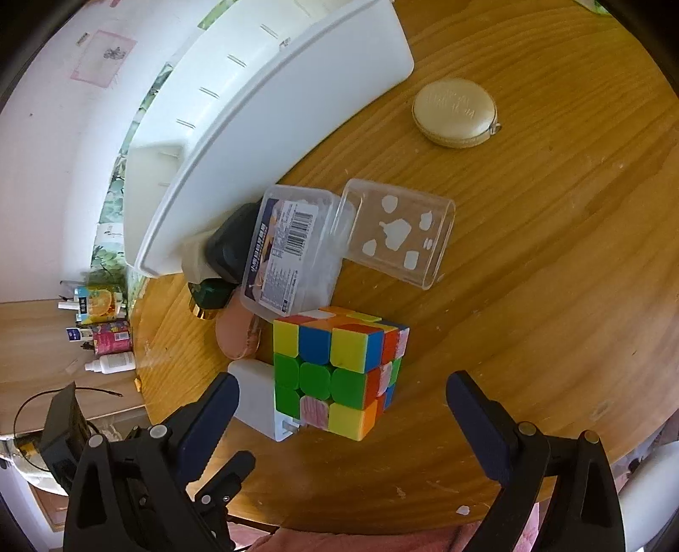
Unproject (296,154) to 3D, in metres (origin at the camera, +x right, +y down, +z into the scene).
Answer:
(-0.036, -0.110, 0.175)

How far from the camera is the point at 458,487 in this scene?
137 millimetres

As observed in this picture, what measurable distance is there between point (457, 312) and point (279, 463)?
217 mm

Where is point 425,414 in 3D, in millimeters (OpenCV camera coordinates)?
(52, 73, 150)

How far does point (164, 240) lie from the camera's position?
173mm

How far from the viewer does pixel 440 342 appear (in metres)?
0.145

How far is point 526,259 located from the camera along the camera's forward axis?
0.388ft

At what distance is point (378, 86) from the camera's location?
5.40 inches

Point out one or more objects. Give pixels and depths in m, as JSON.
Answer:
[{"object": "colour cube", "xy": [339, 373], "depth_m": 0.116}]

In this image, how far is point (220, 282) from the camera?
20.3 centimetres

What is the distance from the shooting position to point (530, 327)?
119mm

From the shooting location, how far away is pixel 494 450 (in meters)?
0.064

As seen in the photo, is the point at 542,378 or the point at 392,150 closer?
the point at 542,378

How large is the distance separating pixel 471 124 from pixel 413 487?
244mm

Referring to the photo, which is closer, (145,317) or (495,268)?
(495,268)

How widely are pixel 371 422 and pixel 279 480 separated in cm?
18.3

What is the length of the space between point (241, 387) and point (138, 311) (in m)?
0.394

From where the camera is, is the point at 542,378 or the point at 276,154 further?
the point at 276,154
